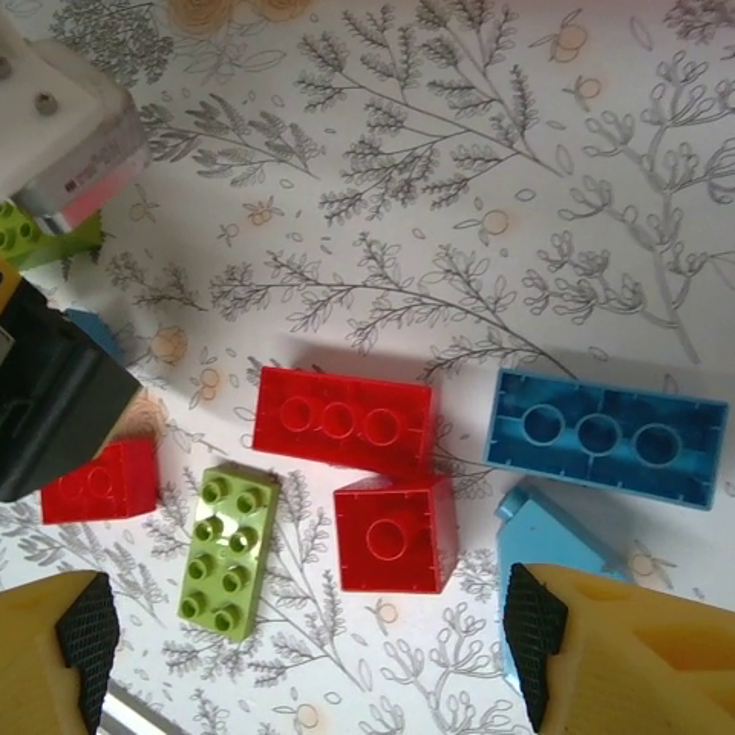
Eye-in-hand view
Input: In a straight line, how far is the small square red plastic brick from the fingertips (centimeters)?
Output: approx. 9.7 cm
